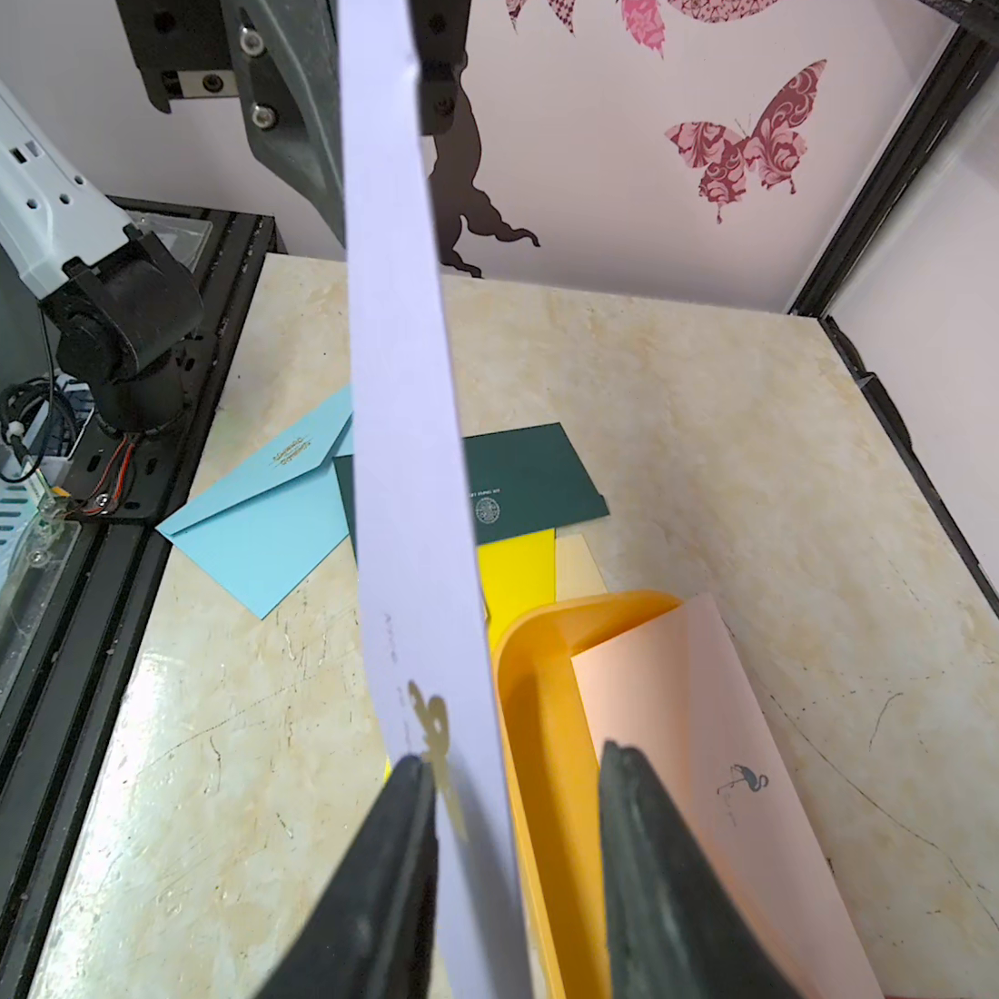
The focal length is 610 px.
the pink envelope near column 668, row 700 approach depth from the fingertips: 21.4 centimetres
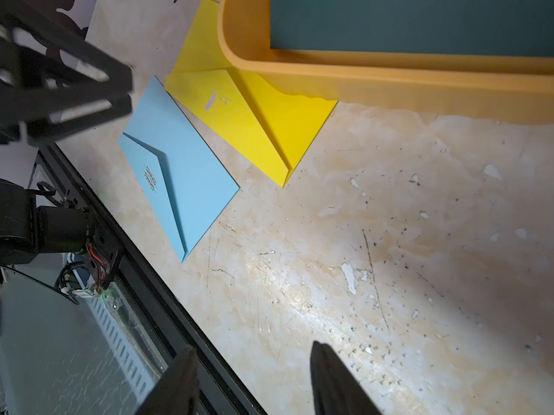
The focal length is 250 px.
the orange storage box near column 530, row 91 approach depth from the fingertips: 4.5 centimetres
